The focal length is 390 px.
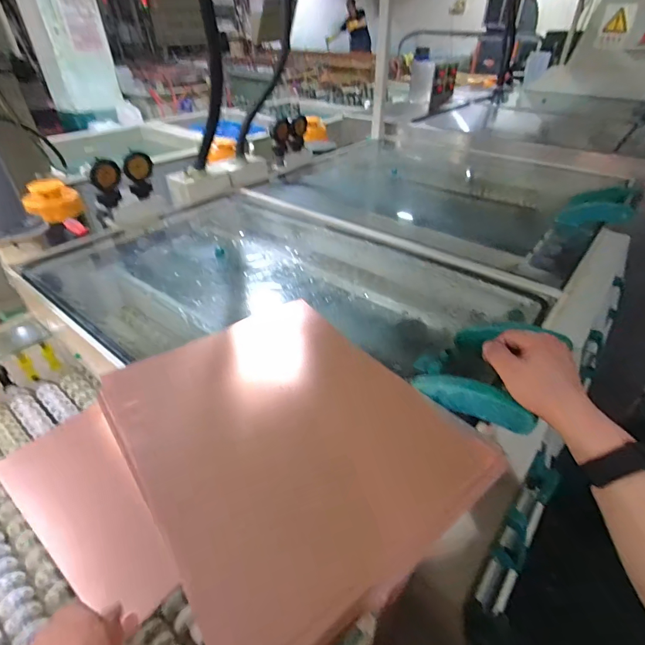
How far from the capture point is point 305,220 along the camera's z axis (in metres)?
1.009

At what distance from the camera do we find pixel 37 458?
66.3cm

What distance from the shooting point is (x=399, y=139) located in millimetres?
1865

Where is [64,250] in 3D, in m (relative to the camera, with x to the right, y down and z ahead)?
(-0.611, -0.170, 0.914)

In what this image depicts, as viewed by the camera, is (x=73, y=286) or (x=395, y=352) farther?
(x=73, y=286)

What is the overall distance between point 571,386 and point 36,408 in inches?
36.05

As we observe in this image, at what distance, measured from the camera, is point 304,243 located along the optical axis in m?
1.068

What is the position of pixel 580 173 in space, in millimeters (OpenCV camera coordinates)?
(899, -518, 1346)

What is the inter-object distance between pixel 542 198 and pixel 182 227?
1.396 metres

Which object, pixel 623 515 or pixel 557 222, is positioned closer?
pixel 623 515

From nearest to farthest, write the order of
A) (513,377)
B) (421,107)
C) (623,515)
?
(623,515)
(513,377)
(421,107)

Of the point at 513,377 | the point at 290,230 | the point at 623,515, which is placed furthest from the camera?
the point at 290,230

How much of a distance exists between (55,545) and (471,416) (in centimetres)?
59.7

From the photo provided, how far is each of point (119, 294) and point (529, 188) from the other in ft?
5.146

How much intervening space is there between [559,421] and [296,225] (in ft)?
2.576

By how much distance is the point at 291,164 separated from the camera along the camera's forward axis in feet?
4.686

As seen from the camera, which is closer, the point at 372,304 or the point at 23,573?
the point at 23,573

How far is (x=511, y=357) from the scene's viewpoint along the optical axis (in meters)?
0.445

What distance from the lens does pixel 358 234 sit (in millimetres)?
938

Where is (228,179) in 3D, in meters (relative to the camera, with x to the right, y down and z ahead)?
(-0.290, -0.441, 1.189)

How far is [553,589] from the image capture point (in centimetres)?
131.1

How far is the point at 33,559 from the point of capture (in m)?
0.556

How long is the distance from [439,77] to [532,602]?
2.488 m
